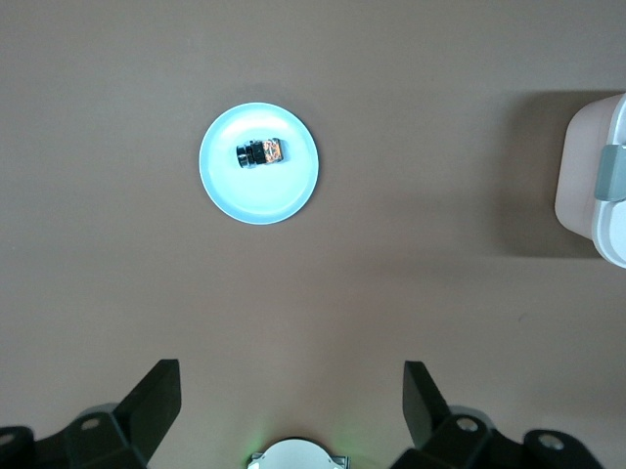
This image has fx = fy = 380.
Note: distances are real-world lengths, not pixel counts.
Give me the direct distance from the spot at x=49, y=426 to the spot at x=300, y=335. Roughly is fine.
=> 541 mm
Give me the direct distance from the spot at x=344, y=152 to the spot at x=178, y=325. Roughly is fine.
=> 420 mm
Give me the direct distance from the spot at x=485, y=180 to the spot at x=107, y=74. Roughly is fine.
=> 612 mm
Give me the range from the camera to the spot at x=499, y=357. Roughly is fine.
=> 666 mm
